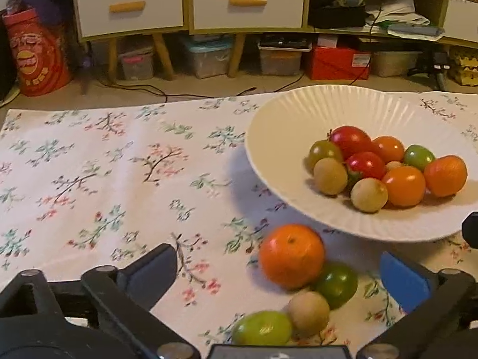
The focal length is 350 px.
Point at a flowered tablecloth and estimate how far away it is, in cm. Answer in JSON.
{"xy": [102, 187], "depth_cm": 28.3}
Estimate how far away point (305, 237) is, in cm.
21.7
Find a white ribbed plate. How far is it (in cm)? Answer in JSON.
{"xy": [290, 150], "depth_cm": 30.1}
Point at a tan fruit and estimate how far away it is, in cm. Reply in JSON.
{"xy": [309, 312], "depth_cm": 19.3}
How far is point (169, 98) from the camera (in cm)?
109.7
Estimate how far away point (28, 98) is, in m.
1.08
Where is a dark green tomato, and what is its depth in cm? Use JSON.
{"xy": [339, 284], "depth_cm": 20.6}
